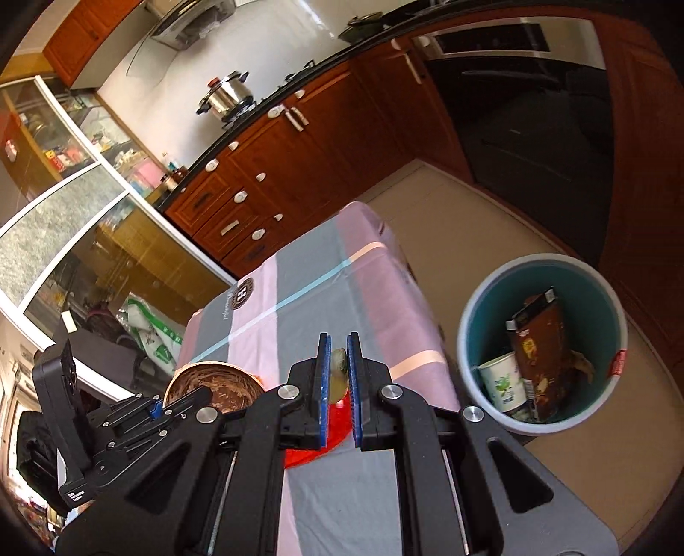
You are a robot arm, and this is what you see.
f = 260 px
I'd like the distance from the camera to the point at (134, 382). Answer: approximately 106.1 centimeters
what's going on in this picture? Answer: a black gripper is reaching over a table with a striped cloth in a kitchen with reddish-brown wooden cabinets, with an open bin on the floor nearby.
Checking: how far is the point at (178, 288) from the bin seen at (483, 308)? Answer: approximately 119.9 centimeters
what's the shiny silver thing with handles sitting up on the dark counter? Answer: it's a metal cooking pot with a lid.
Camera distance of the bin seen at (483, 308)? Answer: approximately 32.7 centimeters
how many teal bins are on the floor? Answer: there's just one teal bin.
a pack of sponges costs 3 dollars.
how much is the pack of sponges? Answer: the pack of sponges costs 3 dollars.
